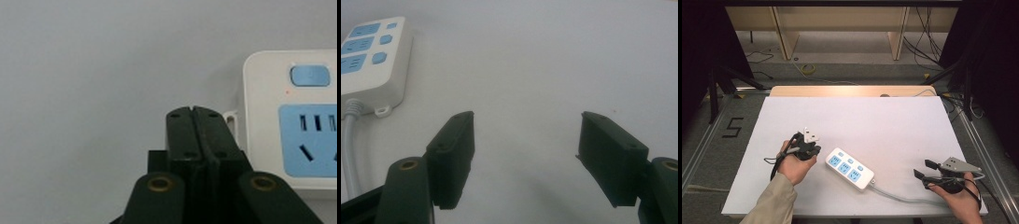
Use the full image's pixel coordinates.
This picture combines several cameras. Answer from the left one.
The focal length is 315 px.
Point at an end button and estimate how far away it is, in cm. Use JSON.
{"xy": [310, 75], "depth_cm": 15.6}
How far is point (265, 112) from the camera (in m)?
0.150
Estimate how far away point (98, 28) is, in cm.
21.9
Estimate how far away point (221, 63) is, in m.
0.198
